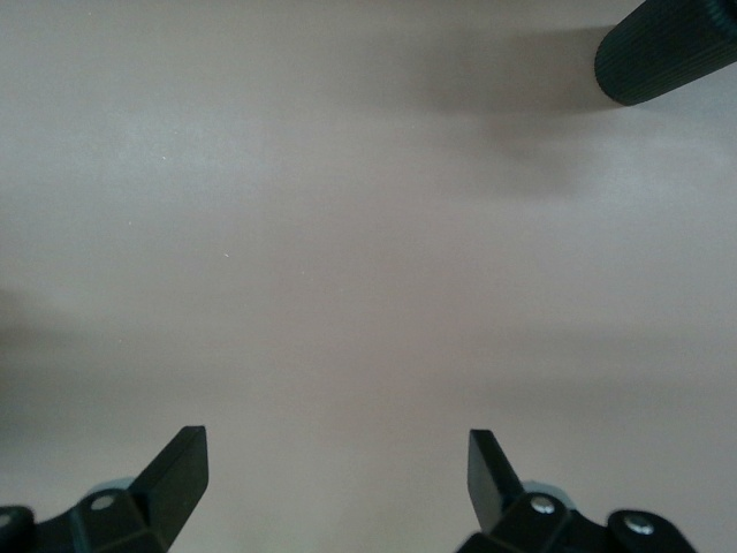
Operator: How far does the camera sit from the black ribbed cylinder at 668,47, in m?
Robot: ~0.403 m
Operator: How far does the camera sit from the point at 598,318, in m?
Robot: ~0.577 m
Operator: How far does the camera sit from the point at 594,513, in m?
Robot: ~0.616 m
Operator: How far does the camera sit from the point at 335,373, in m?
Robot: ~0.596 m
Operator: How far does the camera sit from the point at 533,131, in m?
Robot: ~0.546 m
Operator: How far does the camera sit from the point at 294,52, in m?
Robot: ~0.539 m
